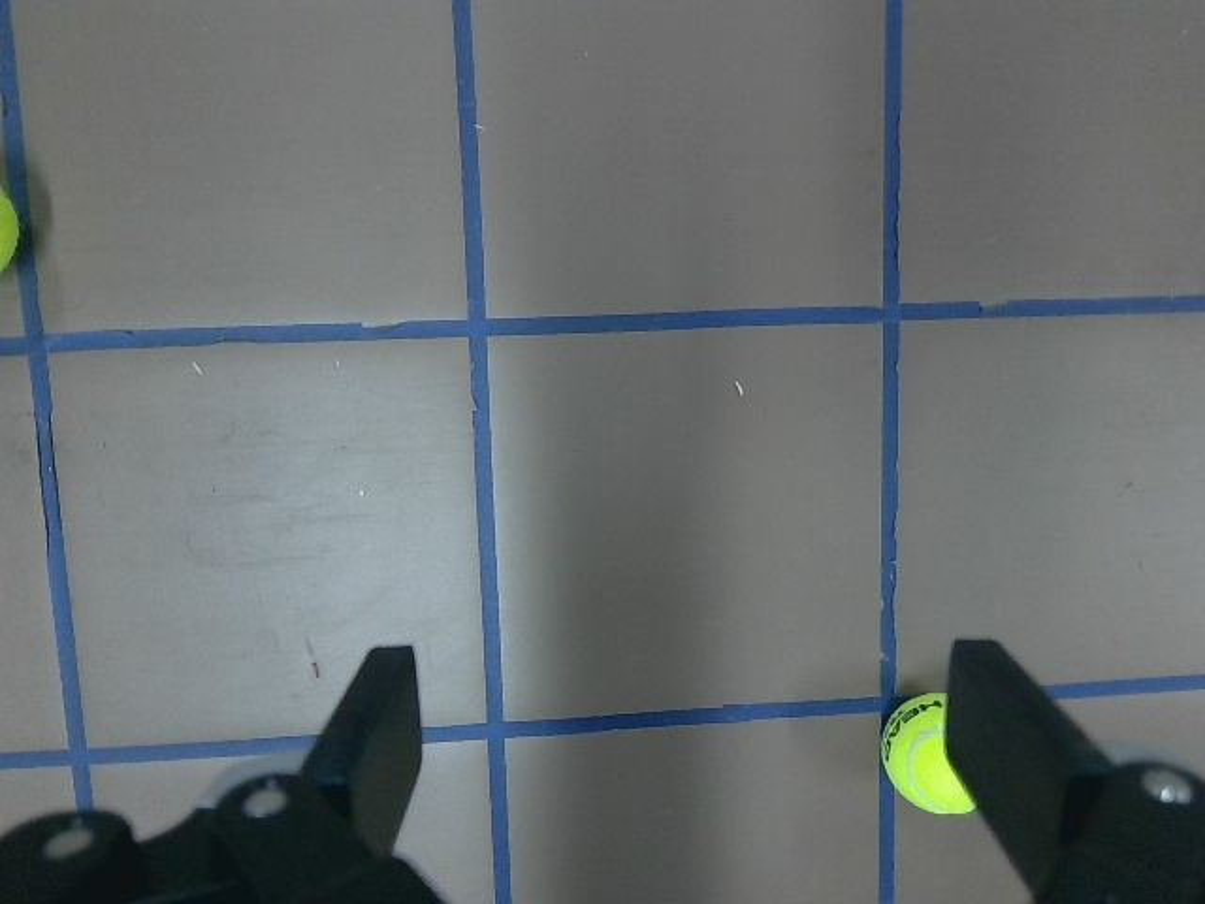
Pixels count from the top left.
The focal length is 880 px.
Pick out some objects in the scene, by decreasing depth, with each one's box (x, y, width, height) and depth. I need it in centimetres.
- yellow tennis ball: [881, 693, 94, 122]; 49.3 cm
- yellow tennis ball: [0, 192, 19, 79]; 44.3 cm

